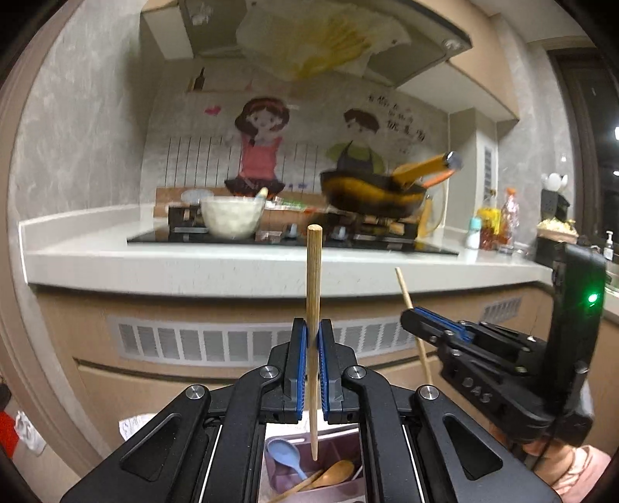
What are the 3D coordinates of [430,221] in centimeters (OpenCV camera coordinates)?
(53.9, -17.9, 96.2)

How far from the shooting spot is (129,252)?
0.243 metres

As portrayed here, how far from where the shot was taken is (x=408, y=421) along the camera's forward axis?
0.062 m

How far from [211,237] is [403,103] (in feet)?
3.396

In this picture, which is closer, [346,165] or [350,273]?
[350,273]

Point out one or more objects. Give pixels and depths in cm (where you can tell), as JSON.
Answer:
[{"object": "purple utensil box", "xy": [279, 480]}, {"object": "wooden spoon", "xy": [335, 474]}, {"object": "blue spoon", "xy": [284, 455], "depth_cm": 23.5}, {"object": "wooden chopstick", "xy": [313, 286]}, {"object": "grey counter", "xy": [232, 267], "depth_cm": 28.2}, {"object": "white bowl", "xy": [231, 221], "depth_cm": 35.7}]

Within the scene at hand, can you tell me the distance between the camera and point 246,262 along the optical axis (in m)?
0.285

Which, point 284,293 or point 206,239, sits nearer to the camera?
point 284,293

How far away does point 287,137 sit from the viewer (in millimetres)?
797

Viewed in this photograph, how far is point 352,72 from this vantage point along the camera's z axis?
27.62 inches

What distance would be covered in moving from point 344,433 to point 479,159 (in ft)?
3.847

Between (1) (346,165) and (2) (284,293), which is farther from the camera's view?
(1) (346,165)

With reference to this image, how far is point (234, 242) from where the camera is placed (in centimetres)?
36.5

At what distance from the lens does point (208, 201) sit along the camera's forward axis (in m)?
0.346

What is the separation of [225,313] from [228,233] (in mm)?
129

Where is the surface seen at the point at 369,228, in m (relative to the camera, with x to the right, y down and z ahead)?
(0.159, -0.089, 0.629)

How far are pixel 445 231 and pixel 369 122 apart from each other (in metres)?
0.627

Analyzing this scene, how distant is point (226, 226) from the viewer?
35.9 centimetres
